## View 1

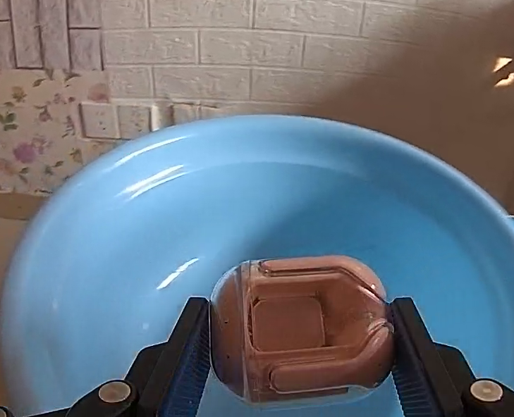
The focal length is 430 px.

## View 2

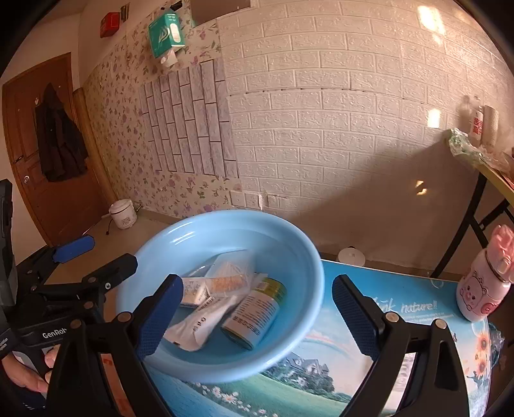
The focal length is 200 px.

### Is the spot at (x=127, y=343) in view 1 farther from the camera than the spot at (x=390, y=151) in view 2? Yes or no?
no

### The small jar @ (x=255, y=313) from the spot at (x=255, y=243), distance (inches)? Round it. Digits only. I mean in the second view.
5

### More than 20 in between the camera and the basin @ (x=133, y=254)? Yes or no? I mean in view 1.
no

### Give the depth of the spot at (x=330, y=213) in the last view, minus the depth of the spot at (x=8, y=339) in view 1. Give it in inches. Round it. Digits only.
27

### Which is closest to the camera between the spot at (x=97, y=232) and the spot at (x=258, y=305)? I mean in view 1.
spot at (x=258, y=305)

